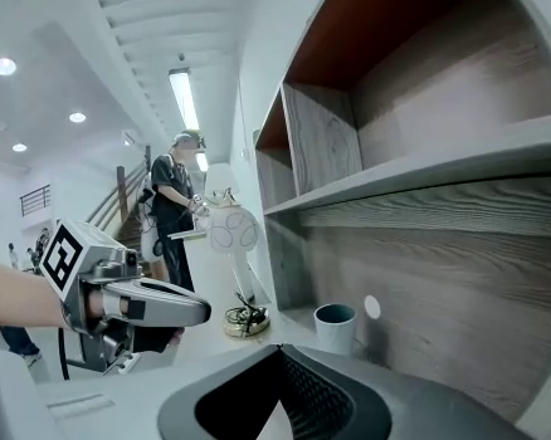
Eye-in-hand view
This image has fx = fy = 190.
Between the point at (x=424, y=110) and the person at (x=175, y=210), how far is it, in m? Roughly 1.578 m in a straight line.
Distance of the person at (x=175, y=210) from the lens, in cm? Estimated at 143.5 cm.
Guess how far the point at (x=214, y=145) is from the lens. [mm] Somewhere near 3743 mm.
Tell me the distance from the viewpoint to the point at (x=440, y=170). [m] About 0.104 m from the camera.
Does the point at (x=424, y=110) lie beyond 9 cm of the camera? yes
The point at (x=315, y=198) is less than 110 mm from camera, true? no
